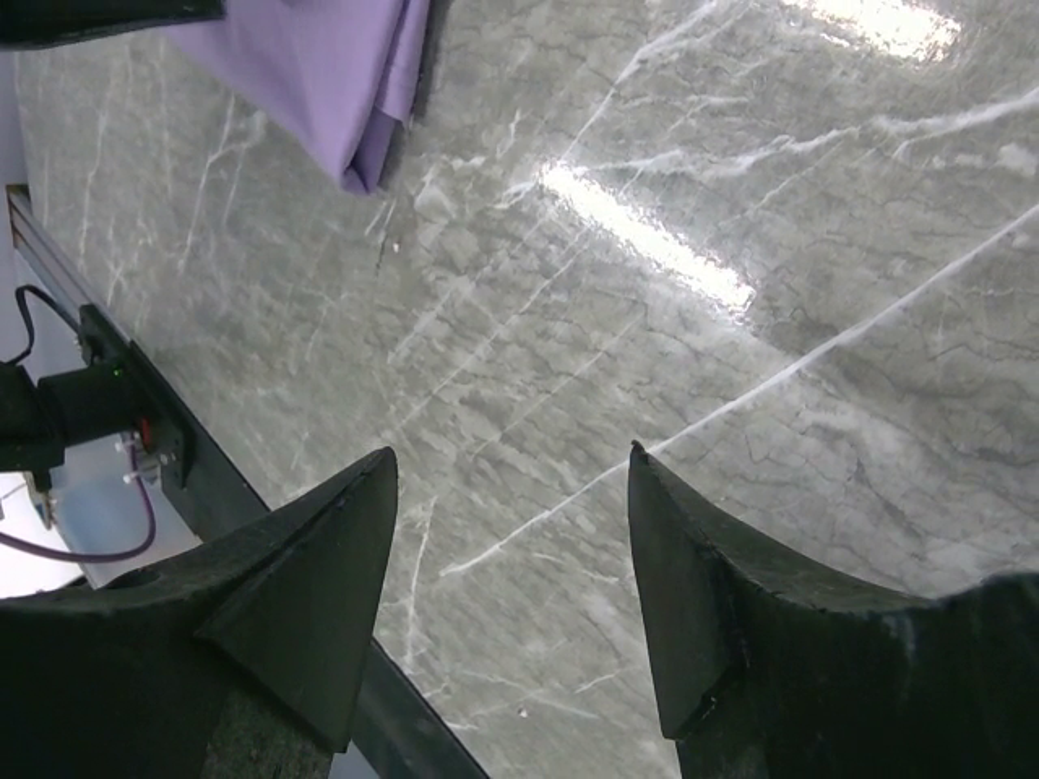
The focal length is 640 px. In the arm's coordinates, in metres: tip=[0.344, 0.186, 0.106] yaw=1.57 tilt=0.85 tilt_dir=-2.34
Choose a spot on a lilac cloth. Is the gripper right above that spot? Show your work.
Lilac cloth: pixel (330, 65)
Spot straight below the gripper: (692, 372)
Error right in the image ≈ -0.172 m
Error up in the image ≈ 0.109 m
Image right, in the arm's axes = (cos(yaw), sin(yaw)) = (cos(1.57), sin(1.57)) = (0.001, 1.000)
Image up, in the arm's axes = (-sin(yaw), cos(yaw)) = (-1.000, 0.001)
Move = error right × image right + error up × image up = -0.172 × (0.001, 1.000) + 0.109 × (-1.000, 0.001) = (-0.109, -0.172) m
Goal = tip + move = (0.344, 0.186) + (-0.109, -0.172) = (0.235, 0.014) m
Length of the move = √((-0.109)² + (-0.172)²) = 0.204 m
Lined up (within 0.02 m)? 0.204 ≥ 0.02, so no
